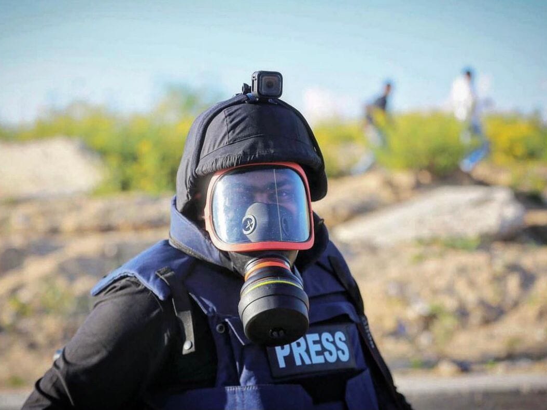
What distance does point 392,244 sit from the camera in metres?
8.02

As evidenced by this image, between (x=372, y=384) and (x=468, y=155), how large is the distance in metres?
9.51

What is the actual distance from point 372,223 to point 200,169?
6868 mm

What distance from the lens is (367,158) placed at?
38.5ft

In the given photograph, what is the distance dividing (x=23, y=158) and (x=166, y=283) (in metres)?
9.86

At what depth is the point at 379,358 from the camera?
87.1 inches

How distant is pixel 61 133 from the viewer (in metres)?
12.5

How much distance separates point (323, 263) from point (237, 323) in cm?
50

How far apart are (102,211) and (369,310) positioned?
3622mm

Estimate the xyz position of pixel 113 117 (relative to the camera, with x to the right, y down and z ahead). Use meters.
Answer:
(-2.88, -1.58, 12.12)

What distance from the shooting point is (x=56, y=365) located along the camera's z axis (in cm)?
177

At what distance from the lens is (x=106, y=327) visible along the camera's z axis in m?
1.76

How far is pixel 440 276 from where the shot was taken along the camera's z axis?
6884mm

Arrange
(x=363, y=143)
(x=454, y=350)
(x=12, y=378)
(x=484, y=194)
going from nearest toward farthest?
1. (x=12, y=378)
2. (x=454, y=350)
3. (x=484, y=194)
4. (x=363, y=143)

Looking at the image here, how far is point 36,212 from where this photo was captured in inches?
321

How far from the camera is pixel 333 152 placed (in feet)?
40.5

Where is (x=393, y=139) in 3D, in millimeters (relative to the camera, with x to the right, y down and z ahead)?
(1974, -1085, 11093)

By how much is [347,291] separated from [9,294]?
466 cm

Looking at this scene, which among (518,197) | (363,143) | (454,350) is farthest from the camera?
(363,143)

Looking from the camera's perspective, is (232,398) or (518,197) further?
(518,197)

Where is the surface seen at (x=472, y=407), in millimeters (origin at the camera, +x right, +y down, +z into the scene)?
(1204, 1226, 4075)

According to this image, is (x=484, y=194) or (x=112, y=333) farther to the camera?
(x=484, y=194)

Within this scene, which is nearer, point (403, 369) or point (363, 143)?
point (403, 369)
